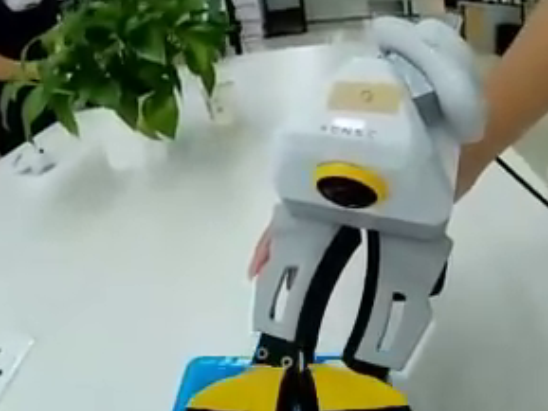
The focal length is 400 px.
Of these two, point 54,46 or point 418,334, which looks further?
point 54,46

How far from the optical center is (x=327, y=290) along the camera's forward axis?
189 millimetres

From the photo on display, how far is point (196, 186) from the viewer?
0.583 m

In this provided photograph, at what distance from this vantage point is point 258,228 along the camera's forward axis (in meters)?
0.463

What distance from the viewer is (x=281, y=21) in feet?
17.916

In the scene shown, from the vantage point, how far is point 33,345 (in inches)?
12.84

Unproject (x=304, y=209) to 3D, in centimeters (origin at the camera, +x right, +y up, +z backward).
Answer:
(1.4, -0.2, -17.8)

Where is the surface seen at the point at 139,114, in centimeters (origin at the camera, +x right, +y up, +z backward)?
(-20.2, 13.4, -56.4)

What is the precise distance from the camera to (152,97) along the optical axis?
571 mm

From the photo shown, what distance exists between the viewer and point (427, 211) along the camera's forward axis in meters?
0.145

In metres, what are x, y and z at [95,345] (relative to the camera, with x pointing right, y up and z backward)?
(-0.163, -0.129, -0.324)

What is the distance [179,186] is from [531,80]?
0.493 metres

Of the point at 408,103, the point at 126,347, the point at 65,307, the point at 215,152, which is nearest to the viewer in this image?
the point at 408,103

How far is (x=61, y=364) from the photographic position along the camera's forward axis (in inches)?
12.00

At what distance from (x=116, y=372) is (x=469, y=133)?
31.0 cm

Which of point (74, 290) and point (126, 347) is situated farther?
point (74, 290)

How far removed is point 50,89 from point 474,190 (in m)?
0.610

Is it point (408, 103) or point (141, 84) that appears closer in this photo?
point (408, 103)

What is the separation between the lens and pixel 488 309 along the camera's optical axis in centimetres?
29.3

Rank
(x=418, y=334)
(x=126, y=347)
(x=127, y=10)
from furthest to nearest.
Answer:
(x=127, y=10) → (x=126, y=347) → (x=418, y=334)

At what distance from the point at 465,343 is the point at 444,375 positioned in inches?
1.41

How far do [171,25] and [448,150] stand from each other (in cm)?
53.8

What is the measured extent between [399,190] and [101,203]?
54.3 centimetres
